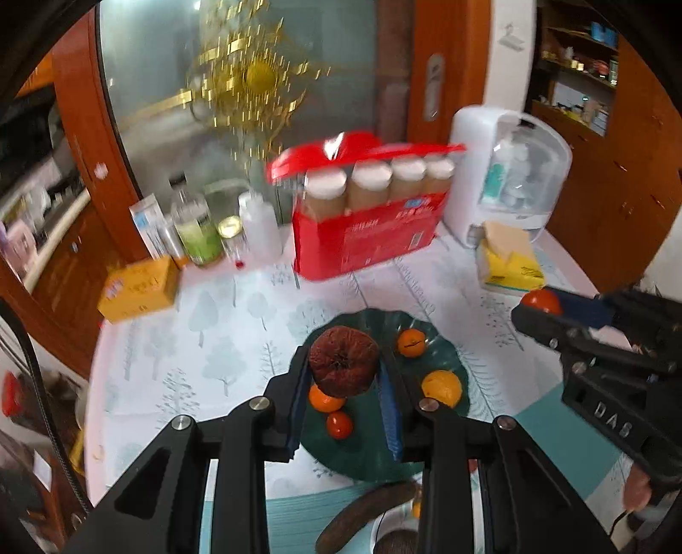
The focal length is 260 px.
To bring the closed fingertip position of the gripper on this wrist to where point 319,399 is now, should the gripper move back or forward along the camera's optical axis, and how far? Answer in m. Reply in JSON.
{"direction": "forward", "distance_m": 0.160}

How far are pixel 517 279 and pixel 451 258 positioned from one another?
146 mm

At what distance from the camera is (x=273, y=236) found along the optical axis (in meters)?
0.464

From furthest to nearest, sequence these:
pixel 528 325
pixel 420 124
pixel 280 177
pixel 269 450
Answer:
pixel 420 124, pixel 280 177, pixel 528 325, pixel 269 450

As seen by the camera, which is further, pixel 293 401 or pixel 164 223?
pixel 164 223

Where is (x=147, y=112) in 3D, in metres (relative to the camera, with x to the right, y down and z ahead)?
(-0.361, -0.331, 0.305)

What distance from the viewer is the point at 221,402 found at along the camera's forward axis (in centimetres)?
31.8

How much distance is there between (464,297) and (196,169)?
582mm

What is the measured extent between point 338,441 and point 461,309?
0.955 feet

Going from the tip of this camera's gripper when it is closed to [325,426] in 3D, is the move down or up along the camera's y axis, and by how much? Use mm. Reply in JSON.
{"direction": "down", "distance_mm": 136}

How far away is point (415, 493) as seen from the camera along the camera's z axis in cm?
22.7

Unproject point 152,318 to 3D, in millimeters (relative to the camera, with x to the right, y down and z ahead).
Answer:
(-358, 56, 407)

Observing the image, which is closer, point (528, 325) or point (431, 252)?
point (528, 325)

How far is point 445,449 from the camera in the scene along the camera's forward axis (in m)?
0.062

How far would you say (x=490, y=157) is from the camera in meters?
0.347

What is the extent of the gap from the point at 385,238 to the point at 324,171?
0.527 ft

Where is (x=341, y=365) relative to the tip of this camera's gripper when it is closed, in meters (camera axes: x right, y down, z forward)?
(0.001, -0.003, -0.024)

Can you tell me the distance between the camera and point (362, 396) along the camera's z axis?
32.4cm

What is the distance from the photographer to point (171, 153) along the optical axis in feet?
1.294

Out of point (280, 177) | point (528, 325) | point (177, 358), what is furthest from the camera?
point (177, 358)

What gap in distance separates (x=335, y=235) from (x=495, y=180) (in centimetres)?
39.7

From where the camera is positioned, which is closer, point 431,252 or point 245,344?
point 245,344

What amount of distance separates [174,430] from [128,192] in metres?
0.560

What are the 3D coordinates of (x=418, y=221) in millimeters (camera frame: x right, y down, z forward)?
(136, -115, 427)

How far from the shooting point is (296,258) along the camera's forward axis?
1.381 feet

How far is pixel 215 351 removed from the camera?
0.370 m

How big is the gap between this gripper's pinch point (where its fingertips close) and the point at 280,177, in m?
0.243
